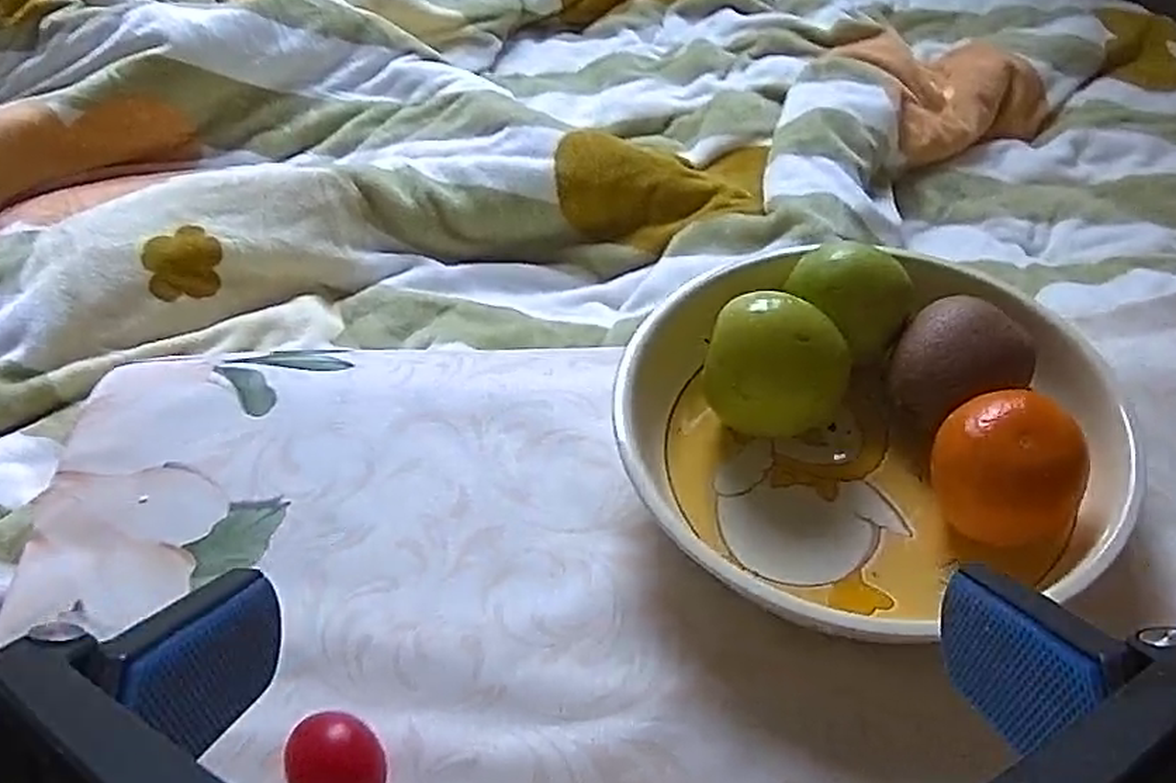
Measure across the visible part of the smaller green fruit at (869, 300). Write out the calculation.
Actual size ≈ 4.5 cm
Edges: (816, 248), (899, 330)
Size in the image = √((899 - 816)² + (330 - 248)²) = 117 px
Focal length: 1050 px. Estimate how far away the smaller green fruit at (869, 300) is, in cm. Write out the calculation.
Depth = focal length · actual size / size in the image = 1050 · 4.5 / 117 = 40.4 cm
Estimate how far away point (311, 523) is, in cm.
36.4
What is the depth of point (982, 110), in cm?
92.1
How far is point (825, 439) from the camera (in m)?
0.388
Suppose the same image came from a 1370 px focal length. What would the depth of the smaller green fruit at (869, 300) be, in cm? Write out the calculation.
Depth = focal length · actual size / size in the image = 1370 · 4.5 / 117 = 52.7 cm
